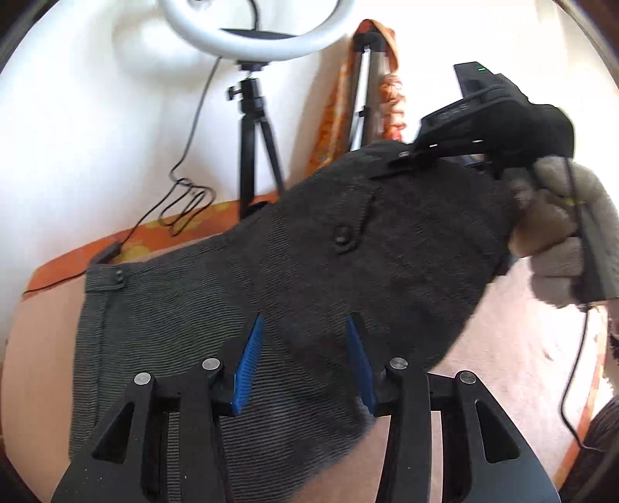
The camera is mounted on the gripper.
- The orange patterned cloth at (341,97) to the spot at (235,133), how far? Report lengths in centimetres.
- Roughly 16.9 cm.
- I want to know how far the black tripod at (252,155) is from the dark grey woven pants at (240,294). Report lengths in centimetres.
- The distance is about 15.7 cm.
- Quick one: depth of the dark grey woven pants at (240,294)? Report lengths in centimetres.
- The depth is 20.4 cm.
